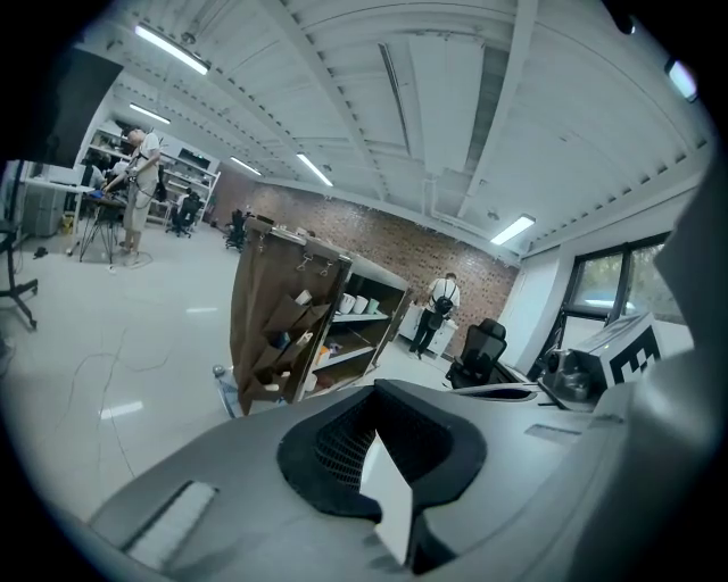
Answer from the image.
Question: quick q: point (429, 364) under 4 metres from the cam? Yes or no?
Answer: yes

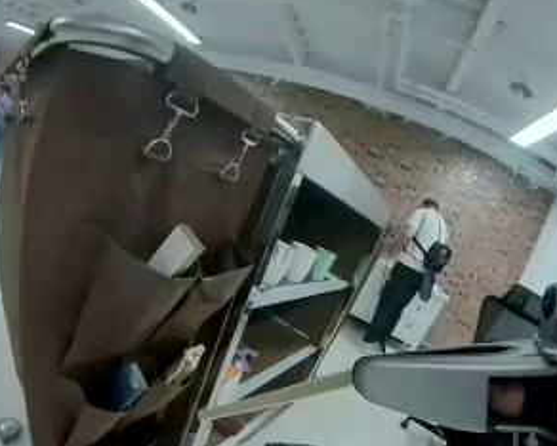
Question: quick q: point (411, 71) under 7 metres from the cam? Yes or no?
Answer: yes

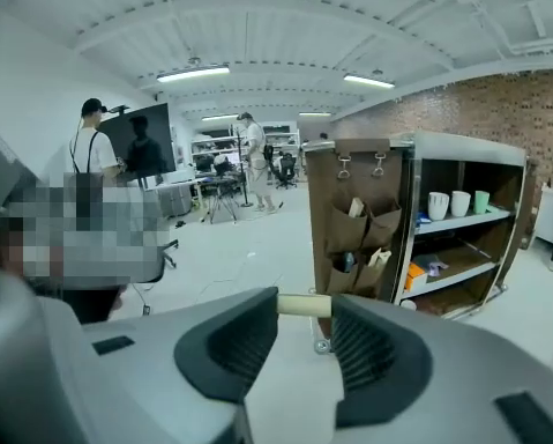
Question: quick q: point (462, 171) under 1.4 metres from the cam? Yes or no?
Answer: yes

